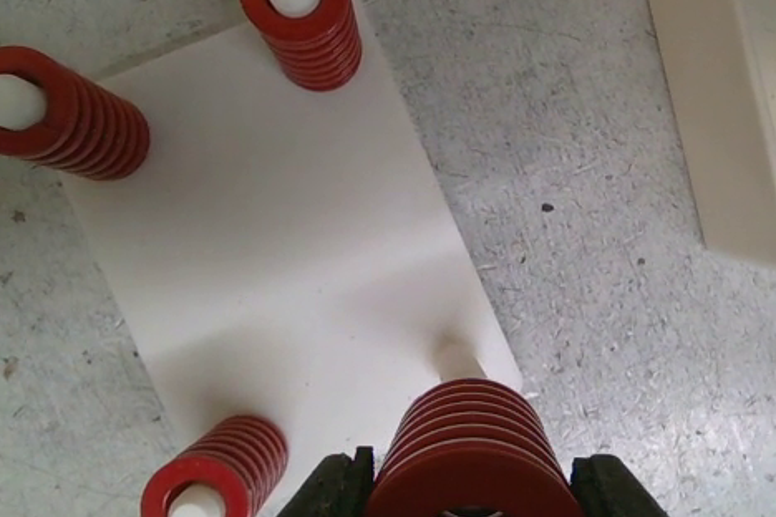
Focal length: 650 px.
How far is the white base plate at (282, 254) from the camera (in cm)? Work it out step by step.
Actual span ≈ 11.7 cm
Edge pixels: (127, 318), (436, 185)
Apparent span = sqrt((436 - 127)^2 + (318 - 185)^2) = 336 px
Depth = focal length * actual span / apparent span = 650 * 11.7 / 336 = 22.6 cm
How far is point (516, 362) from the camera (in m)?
0.249
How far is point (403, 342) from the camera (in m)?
0.233
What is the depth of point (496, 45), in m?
0.247
